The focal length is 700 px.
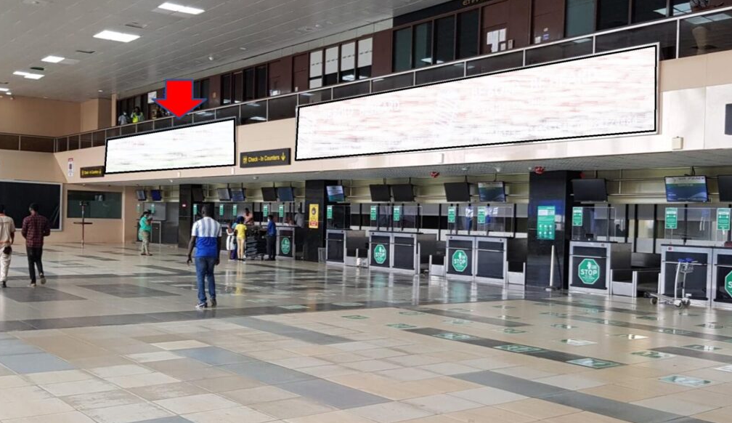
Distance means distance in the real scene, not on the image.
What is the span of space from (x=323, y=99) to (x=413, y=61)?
2910mm

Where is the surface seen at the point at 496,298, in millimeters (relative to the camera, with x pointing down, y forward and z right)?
(1781, 14272, 2675)

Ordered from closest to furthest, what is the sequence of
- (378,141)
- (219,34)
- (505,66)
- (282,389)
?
(282,389), (505,66), (378,141), (219,34)

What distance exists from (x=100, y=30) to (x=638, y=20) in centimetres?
1642

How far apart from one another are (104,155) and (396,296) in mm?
23567

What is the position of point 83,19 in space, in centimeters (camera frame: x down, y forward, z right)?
(-590, 2142, -872)

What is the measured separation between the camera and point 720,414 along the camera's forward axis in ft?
18.2

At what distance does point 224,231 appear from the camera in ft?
98.8

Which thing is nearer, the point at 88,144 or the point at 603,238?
the point at 603,238

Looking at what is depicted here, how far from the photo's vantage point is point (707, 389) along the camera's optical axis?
643 centimetres

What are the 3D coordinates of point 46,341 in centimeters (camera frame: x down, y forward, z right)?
(149, 792, -365)

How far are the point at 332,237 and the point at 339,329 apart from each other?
44.7 ft

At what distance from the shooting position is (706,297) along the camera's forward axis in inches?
544

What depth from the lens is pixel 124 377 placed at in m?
6.30

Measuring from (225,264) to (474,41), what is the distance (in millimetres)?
10068

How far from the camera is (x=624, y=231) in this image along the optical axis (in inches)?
674

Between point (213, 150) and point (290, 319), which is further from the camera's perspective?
point (213, 150)

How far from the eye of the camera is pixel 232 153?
954 inches

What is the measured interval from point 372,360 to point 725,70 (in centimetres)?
833

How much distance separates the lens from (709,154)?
12.6m

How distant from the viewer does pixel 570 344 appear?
8780 mm

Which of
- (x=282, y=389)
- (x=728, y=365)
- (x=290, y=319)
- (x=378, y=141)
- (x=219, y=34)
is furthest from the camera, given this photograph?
(x=219, y=34)

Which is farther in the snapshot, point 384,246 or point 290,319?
point 384,246
